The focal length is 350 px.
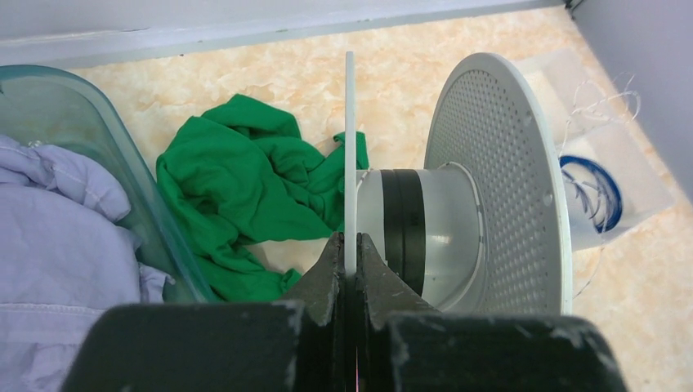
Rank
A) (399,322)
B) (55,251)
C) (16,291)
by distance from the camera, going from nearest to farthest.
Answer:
(399,322), (16,291), (55,251)

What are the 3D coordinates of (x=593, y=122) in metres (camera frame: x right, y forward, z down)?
(0.412, 0.596, -0.126)

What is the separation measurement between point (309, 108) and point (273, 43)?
4.47 inches

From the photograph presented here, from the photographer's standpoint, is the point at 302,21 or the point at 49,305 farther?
the point at 302,21

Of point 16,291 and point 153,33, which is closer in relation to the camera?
point 16,291

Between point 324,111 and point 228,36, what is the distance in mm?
172

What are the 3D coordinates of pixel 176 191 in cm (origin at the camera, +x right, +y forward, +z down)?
(-16.0, 32.0, -0.4)

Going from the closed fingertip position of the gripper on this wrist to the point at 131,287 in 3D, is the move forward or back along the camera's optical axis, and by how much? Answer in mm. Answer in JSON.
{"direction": "forward", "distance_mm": 169}

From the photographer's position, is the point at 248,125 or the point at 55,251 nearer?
the point at 55,251

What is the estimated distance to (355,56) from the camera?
1.734 feet

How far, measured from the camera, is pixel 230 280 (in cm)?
35.3

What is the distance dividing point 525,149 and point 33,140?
455 millimetres

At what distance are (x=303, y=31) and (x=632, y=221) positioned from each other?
0.58 meters

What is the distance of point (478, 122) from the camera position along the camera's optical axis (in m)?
0.16

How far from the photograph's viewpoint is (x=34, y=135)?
35.5 cm

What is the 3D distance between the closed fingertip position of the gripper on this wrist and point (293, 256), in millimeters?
272

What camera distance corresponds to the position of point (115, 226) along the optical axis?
329mm

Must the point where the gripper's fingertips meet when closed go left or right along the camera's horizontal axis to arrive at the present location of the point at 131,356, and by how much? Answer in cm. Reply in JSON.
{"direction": "left", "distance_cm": 1.9}

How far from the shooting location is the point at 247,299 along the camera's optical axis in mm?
361

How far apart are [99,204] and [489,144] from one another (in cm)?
36.2

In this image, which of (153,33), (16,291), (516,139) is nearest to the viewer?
(516,139)

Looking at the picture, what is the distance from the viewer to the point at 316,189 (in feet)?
1.39

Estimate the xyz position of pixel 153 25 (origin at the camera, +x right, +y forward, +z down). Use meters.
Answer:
(-0.258, 0.452, -0.221)

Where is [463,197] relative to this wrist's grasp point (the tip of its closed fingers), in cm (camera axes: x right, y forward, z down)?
(5.2, 1.4, -1.9)

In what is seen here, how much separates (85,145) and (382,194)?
378 mm

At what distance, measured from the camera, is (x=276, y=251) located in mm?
405

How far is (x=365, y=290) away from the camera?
0.09m
